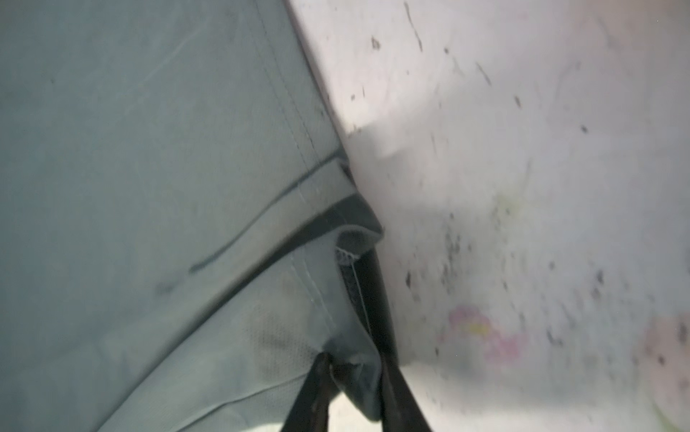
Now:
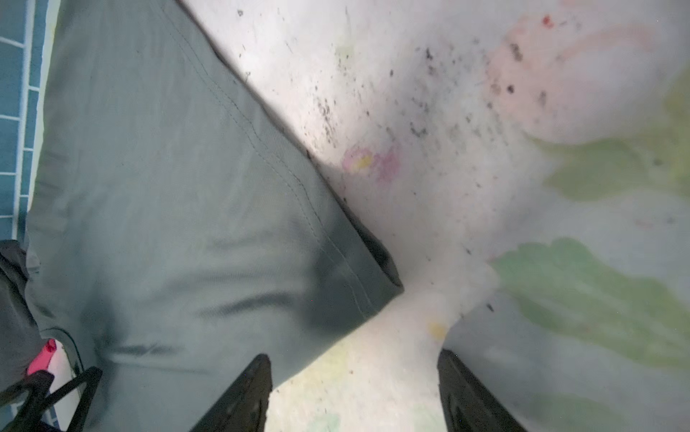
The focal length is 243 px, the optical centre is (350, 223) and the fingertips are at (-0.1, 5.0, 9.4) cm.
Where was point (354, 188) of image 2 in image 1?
[453, 346]
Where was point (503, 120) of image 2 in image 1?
[641, 381]
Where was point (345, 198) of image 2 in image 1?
[438, 348]
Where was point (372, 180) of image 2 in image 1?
[480, 351]
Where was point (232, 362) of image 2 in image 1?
out of view
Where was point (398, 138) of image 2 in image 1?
[528, 331]
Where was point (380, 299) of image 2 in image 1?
out of view
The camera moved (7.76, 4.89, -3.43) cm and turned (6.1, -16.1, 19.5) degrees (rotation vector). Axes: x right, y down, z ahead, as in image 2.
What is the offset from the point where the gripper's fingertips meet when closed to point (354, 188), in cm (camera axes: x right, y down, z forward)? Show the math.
In image 1: (453, 346)
Lens distortion: small
Without the rotation = (453, 346) rotated by (-6.1, 16.1, -19.5) degrees = (612, 344)
Parallax in x = 612 - 354 = 258 px
Pixels from centre = 612 - 350 = 262 px
Depth = (focal length * move right - pixels from centre * move ahead) / parallax = (243 * 7.76 - 262 * (-3.43)) / 258 = (1885.68 - (-898.66)) / 258 = 2784.34 / 258 = 10.8 cm
Right of the camera = (x - centre x) * depth / focal length = (354 - 350) * 10.8 / 243 = 0.2 cm
Down from the camera = (y - centre y) * depth / focal length = (188 - 223) * 10.8 / 243 = -1.6 cm
From the fingertips = (right, down, depth) - fingertips = (0.2, -1.6, 10.8) - (-0.1, 5.0, 9.4) = (0.3, -6.6, 1.4) cm
Between the fingers? no
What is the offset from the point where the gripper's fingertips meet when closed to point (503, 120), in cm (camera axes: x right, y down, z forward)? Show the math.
In image 1: (641, 381)
Lens distortion: small
Without the rotation = (641, 381) rotated by (-6.1, 16.1, -19.5) degrees = (1041, 334)
Parallax in x = 1041 - 503 = 538 px
Pixels from centre = 1041 - 350 = 691 px
Depth = (focal length * move right - pixels from centre * move ahead) / parallax = (243 * 7.76 - 691 * (-3.43)) / 538 = (1885.68 - (-2370.13)) / 538 = 4255.81 / 538 = 7.9 cm
Right of the camera ~ 5.0 cm
Down from the camera ~ -3.2 cm
From the fingertips = (right, down, depth) - fingertips = (5.0, -3.2, 7.9) - (-0.1, 5.0, 9.4) = (5.1, -8.2, -1.5) cm
Between the fingers? no
